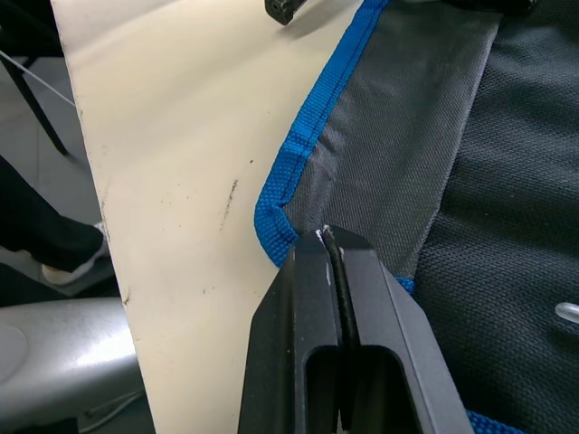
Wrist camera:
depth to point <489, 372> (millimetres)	80
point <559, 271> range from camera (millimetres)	88
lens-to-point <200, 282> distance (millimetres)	119
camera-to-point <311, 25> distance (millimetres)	167
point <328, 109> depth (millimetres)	130
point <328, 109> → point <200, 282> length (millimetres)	76
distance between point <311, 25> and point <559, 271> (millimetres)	142
